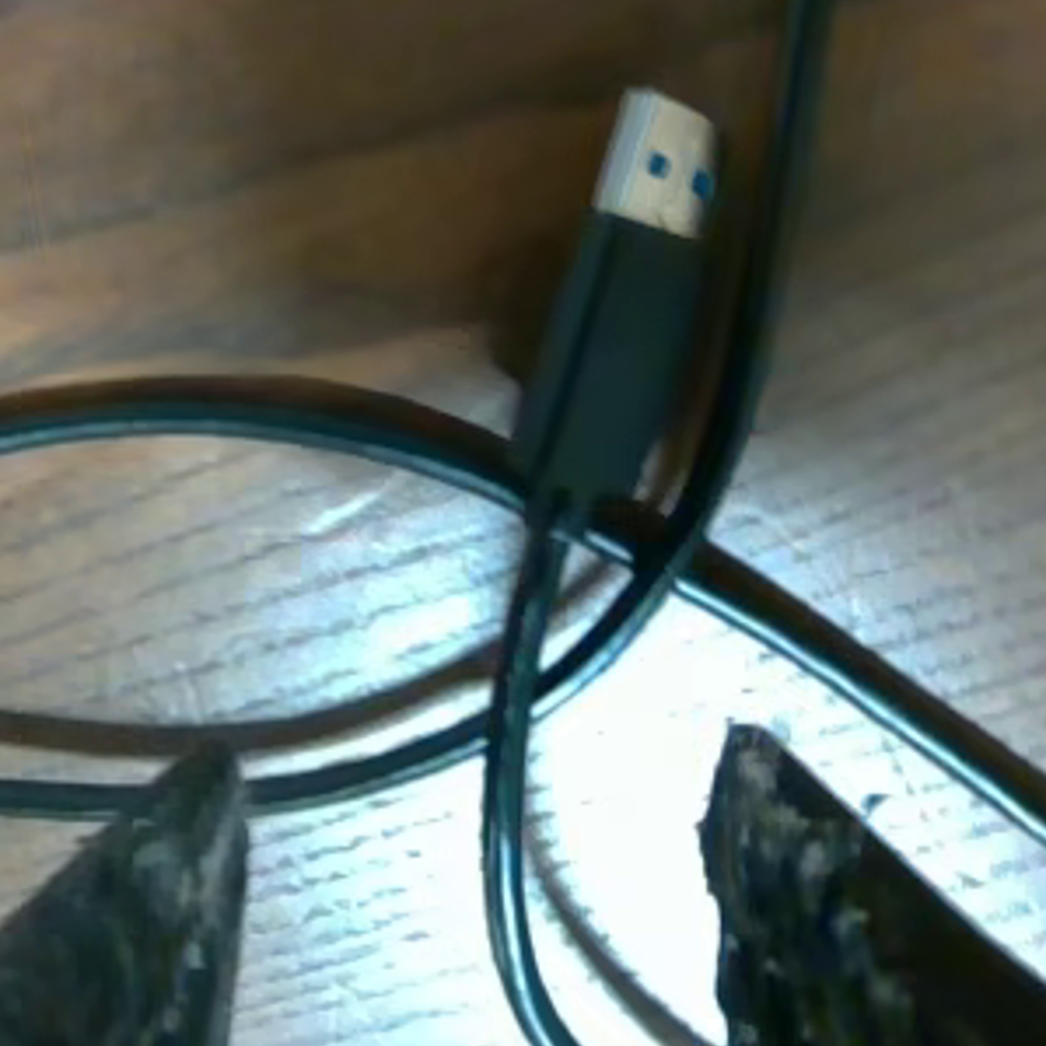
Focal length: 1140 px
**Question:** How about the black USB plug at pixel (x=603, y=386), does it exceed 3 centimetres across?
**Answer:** No.

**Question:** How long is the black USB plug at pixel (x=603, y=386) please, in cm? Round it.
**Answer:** It's 4 centimetres long.

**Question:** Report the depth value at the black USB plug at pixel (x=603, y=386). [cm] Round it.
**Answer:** About 12 centimetres.

